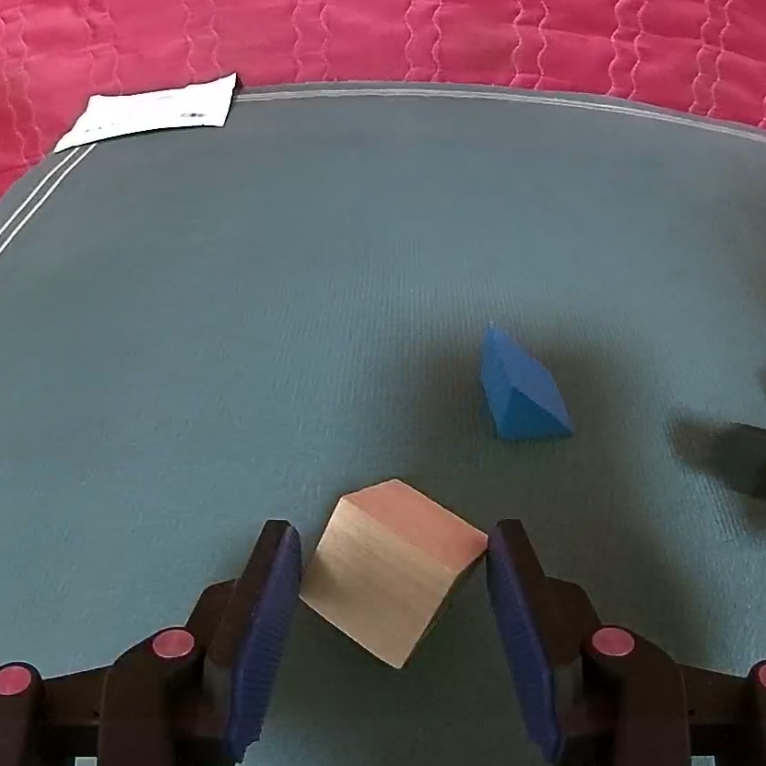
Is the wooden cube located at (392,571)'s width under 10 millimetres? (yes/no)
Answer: No
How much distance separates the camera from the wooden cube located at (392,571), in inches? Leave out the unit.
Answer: 4.4
